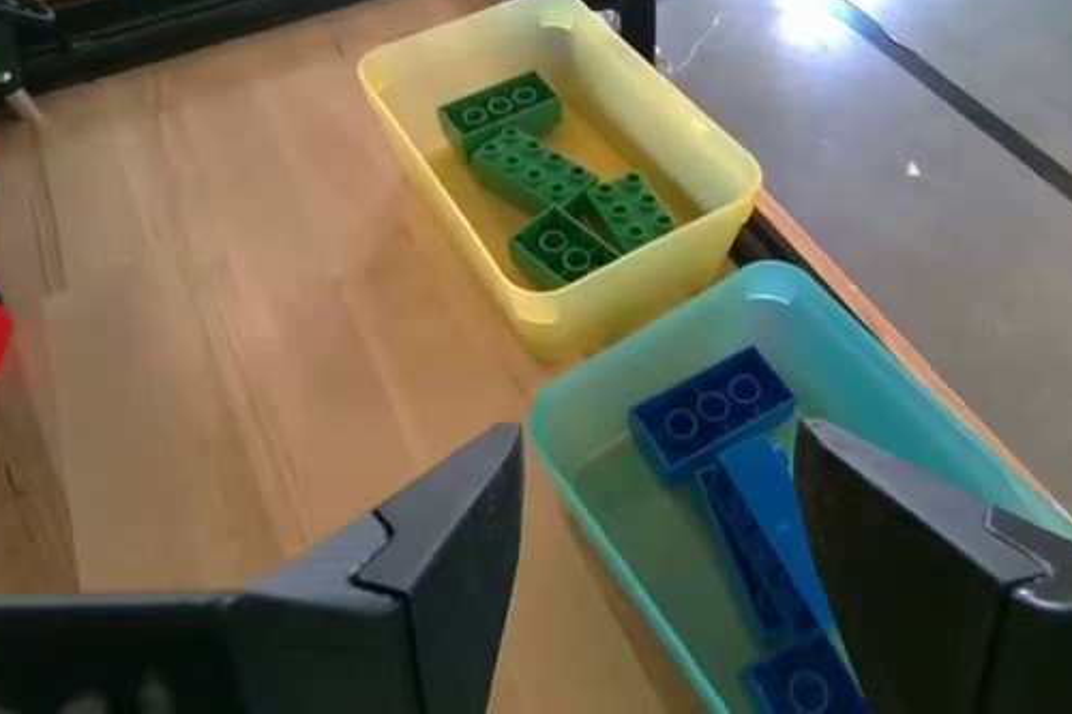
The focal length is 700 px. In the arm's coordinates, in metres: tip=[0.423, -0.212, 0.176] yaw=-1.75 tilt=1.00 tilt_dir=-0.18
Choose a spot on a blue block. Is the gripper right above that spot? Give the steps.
Blue block: at (727, 404)
Going straight down, the gripper lands at: (632, 677)
Error right in the image ≈ 0.042 m
Error up in the image ≈ 0.102 m
Image right, in the arm's axes = (cos(yaw), sin(yaw)) = (cos(-1.75), sin(-1.75)) = (-0.178, -0.984)
Image up, in the arm's axes = (-sin(yaw), cos(yaw)) = (0.984, -0.178)
Move = error right · image right + error up · image up = 0.042 · (-0.178, -0.984) + 0.102 · (0.984, -0.178) = (0.093, -0.059) m
Target = tip + move = (0.423, -0.212) + (0.093, -0.059) = (0.516, -0.271) m
Length of the move = √(0.093² + (-0.059)²) = 0.110 m
Lined up (within 0.02 m)? 0.110 ≥ 0.02, so no
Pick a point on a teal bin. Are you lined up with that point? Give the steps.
Teal bin: at (770, 309)
Going straight down, the gripper lands at: (632, 677)
Error right in the image ≈ 0.060 m
Error up in the image ≈ 0.133 m
Image right, in the arm's axes = (cos(yaw), sin(yaw)) = (cos(-1.75), sin(-1.75)) = (-0.178, -0.984)
Image up, in the arm's axes = (-sin(yaw), cos(yaw)) = (0.984, -0.178)
Move = error right · image right + error up · image up = 0.060 · (-0.178, -0.984) + 0.133 · (0.984, -0.178) = (0.120, -0.083) m
Target = tip + move = (0.423, -0.212) + (0.120, -0.083) = (0.543, -0.295) m
Length of the move = √(0.120² + (-0.083)²) = 0.146 m
Lined up (within 0.02 m)? 0.146 ≥ 0.02, so no
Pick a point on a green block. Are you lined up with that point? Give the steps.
Green block: at (560, 251)
Going straight down, the gripper lands at: (632, 677)
Error right in the image ≈ -0.031 m
Error up in the image ≈ 0.184 m
Image right, in the arm's axes = (cos(yaw), sin(yaw)) = (cos(-1.75), sin(-1.75)) = (-0.178, -0.984)
Image up, in the arm's axes = (-sin(yaw), cos(yaw)) = (0.984, -0.178)
Move = error right · image right + error up · image up = -0.031 · (-0.178, -0.984) + 0.184 · (0.984, -0.178) = (0.187, -0.002) m
Target = tip + move = (0.423, -0.212) + (0.187, -0.002) = (0.610, -0.214) m
Length of the move = √(0.187² + (-0.002)²) = 0.187 m
Lined up (within 0.02 m)? 0.187 ≥ 0.02, so no
